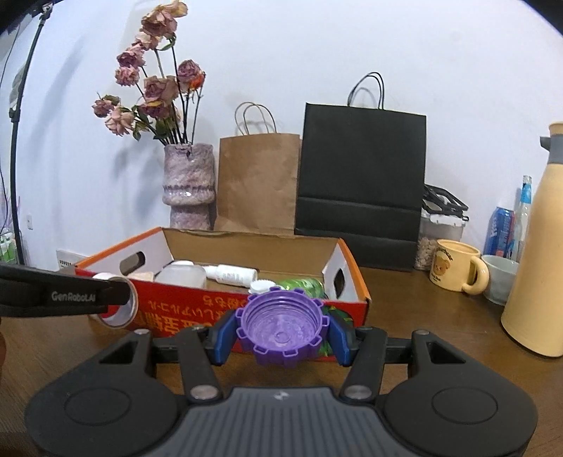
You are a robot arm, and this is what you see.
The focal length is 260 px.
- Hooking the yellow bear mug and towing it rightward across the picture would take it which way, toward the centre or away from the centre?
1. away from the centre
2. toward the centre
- 1.
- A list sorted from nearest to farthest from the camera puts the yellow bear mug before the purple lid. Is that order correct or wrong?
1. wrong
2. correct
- 1.
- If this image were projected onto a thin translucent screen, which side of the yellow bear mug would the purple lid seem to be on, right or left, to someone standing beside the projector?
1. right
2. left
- 2.
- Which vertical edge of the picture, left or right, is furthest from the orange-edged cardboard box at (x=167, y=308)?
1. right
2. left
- 1.
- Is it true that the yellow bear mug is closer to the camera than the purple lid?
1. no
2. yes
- 1.
